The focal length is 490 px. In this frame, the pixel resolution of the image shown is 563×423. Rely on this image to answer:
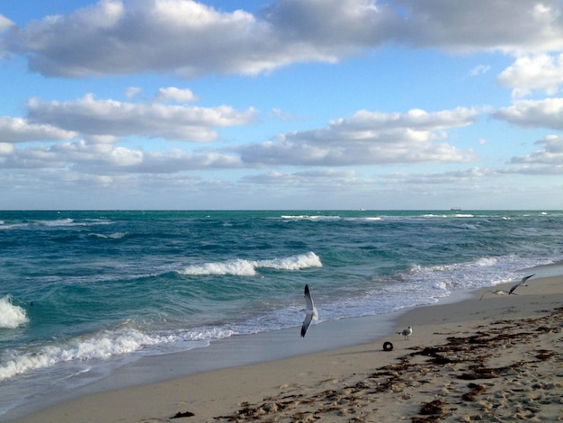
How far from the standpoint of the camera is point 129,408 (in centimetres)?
634

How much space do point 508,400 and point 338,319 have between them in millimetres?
6755

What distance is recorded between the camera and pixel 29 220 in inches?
2758

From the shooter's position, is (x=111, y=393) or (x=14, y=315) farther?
(x=14, y=315)

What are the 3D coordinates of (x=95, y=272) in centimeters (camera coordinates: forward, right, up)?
(1944, -732, -239)

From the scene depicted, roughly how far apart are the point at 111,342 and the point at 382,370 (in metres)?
5.32

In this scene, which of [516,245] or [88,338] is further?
[516,245]

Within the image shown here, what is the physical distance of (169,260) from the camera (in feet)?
78.3

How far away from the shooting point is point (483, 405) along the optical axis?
5.25 metres

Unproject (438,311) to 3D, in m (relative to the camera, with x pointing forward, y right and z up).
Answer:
(12.64, 4.02, -2.57)

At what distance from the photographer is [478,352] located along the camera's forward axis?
7.80 metres

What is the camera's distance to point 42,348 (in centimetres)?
915

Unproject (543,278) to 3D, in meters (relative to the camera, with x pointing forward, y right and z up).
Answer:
(18.16, 9.66, -2.47)

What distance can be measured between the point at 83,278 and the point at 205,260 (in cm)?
689

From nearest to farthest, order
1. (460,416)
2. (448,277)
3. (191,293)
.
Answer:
(460,416) → (191,293) → (448,277)

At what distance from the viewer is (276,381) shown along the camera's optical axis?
716 centimetres

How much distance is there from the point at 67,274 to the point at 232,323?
32.7ft

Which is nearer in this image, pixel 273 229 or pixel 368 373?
pixel 368 373

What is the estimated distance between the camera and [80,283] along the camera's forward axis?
51.9 ft

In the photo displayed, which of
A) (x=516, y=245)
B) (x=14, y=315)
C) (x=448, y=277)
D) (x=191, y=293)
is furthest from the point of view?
(x=516, y=245)

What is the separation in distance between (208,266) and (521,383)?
15053 millimetres

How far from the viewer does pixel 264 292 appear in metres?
15.9

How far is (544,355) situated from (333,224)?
52.7 metres
